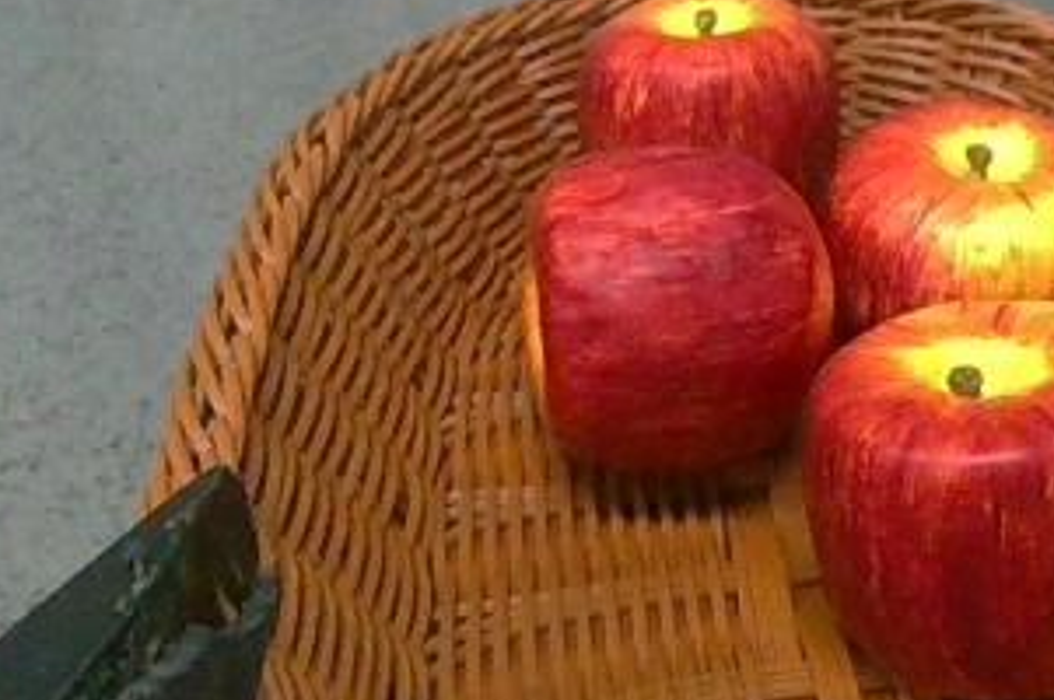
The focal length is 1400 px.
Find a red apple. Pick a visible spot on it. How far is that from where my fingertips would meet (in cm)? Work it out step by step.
Where the fingertips would meet: at (811, 483), depth ≈ 10.2 cm
Red apple: at (702, 64), depth ≈ 34.0 cm
Forward = object depth - fingertip depth = 34.0 - 10.2 = 23.8 cm
Right of the fingertips ≈ -0.6 cm
Down from the fingertips ≈ -5.2 cm
Total distance = sqrt(forward^2 + right^2 + down^2) = sqrt(23.8^2 + (-0.6)^2 + (-5.2)^2) = 24.4 cm
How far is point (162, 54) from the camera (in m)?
0.527
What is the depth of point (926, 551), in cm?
23.3
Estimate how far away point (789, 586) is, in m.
0.282
